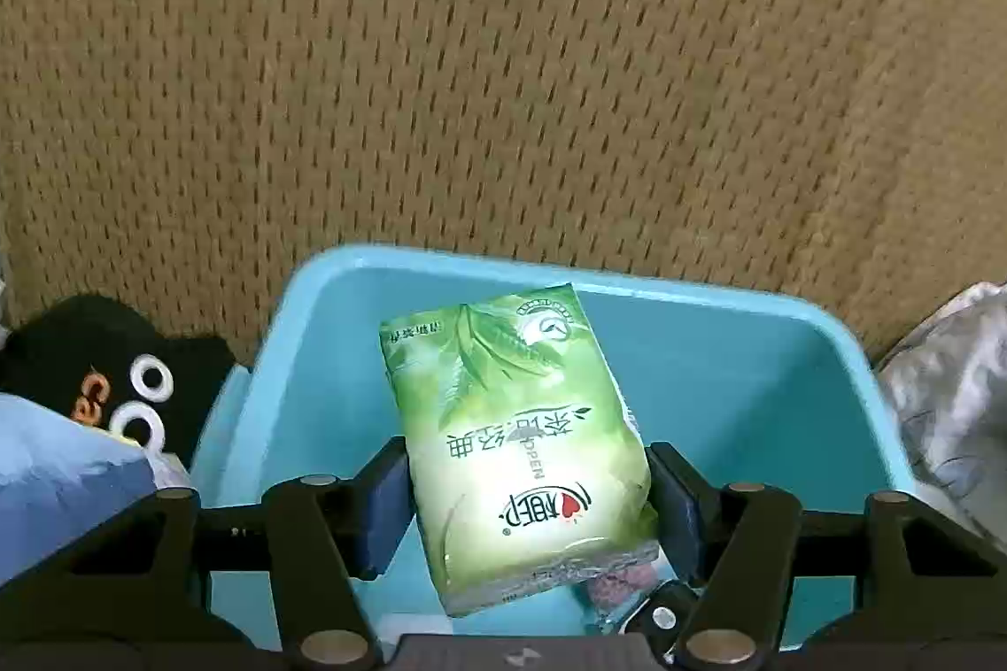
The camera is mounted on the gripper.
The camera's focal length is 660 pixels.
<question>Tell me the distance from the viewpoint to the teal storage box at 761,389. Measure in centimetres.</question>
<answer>32.9 cm</answer>
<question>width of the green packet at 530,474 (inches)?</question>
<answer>1.9 in</answer>
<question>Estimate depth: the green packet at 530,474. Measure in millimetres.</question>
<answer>129 mm</answer>
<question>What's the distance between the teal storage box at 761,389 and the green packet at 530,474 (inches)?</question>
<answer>9.2 in</answer>
